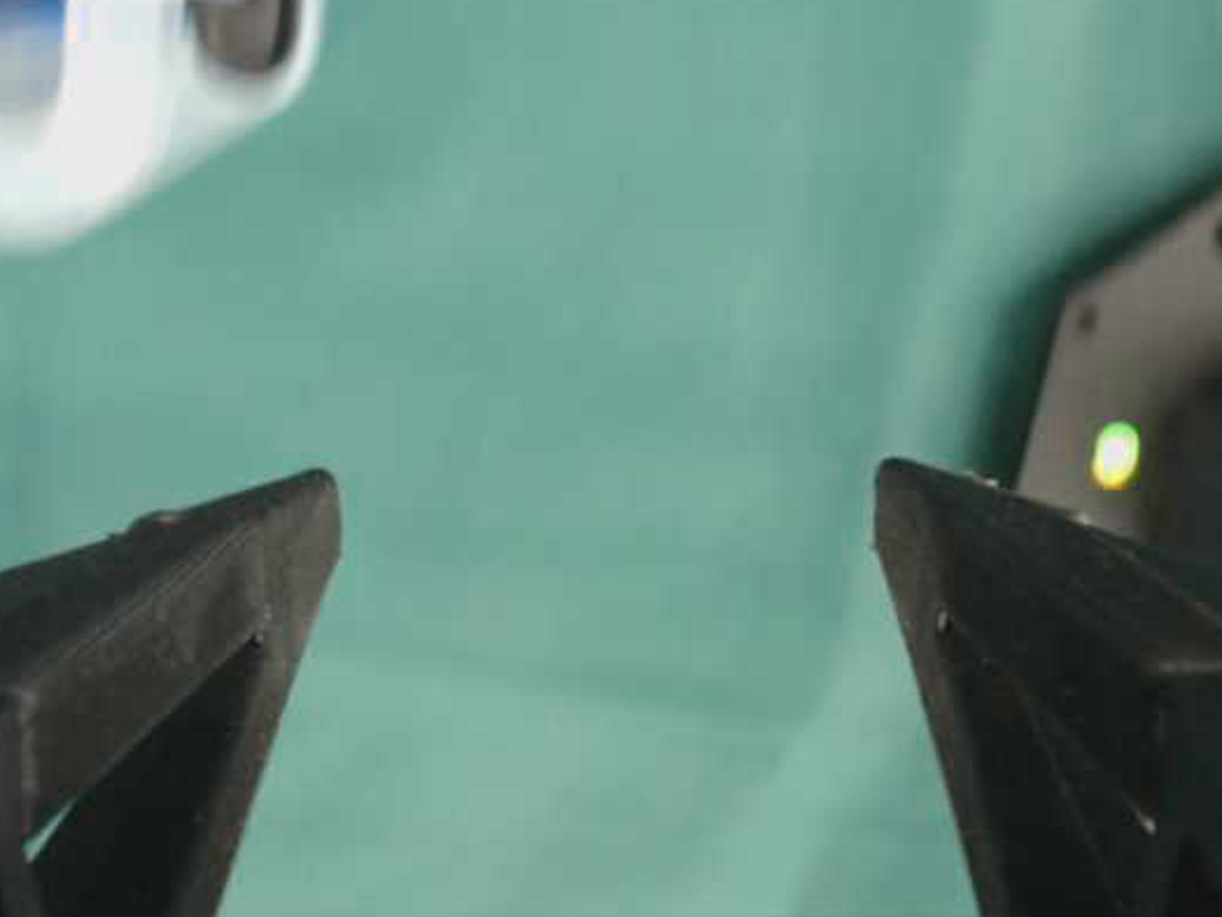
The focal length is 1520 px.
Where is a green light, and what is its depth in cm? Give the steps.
Pixel: (1115, 456)
Opposite edges: (1114, 421), (1114, 488)
Size in pixels = 488 - 421 = 67 px
True size ≈ 1.8 cm
Depth = focal length · true size / size in pixels = 1520 · 1.8 / 67 = 40.8 cm
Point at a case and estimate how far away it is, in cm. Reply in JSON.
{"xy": [82, 113], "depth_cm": 23.7}
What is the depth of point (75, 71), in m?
0.23
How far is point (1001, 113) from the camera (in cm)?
39.4
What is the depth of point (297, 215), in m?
0.40
